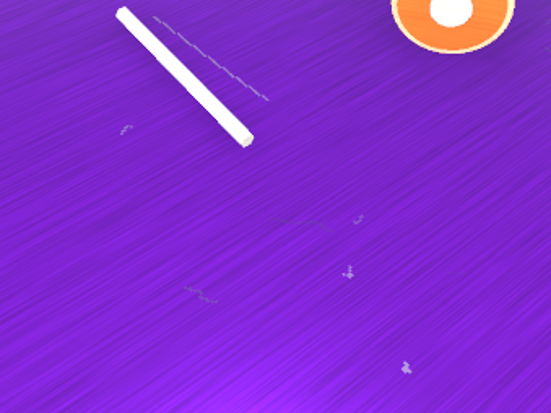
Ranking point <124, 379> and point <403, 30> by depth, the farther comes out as point <403, 30>.
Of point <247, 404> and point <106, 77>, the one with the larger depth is point <106, 77>.
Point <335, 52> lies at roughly 16.5 centimetres from the camera.
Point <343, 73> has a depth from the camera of 16.1 centimetres.
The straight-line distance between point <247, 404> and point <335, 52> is 8.5 centimetres.
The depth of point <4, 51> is 16.2 centimetres.
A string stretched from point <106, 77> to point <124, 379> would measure 7.0 centimetres.
